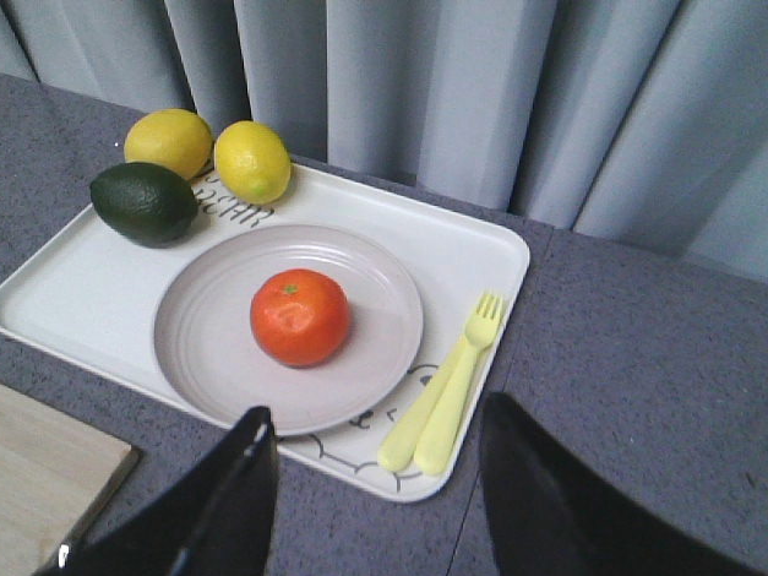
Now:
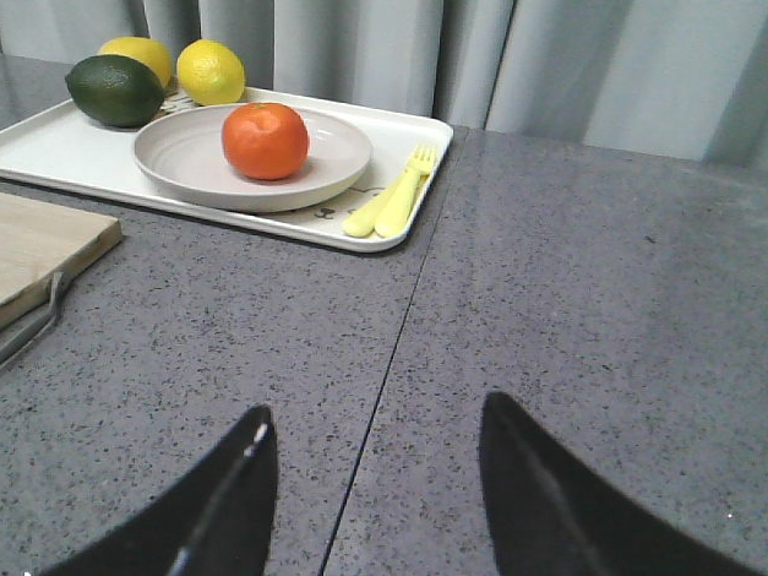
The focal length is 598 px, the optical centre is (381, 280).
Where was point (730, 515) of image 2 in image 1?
out of view
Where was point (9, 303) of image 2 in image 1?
out of view
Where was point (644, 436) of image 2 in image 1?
out of view
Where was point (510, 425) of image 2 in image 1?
on the gripper
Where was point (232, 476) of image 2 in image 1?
on the gripper
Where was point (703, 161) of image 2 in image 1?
out of view
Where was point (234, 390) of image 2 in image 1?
out of view
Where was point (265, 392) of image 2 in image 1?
out of view
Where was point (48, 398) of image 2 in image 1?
out of view
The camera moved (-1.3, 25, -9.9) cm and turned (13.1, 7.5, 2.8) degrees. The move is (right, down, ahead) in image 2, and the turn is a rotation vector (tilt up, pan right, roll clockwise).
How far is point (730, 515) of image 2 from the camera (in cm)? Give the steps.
Match in image 1: out of view, so can't triangulate
Depth ≈ 26.8 cm
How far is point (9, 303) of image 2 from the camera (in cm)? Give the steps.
Match in image 1: out of view, so can't triangulate
Depth ≈ 33.9 cm
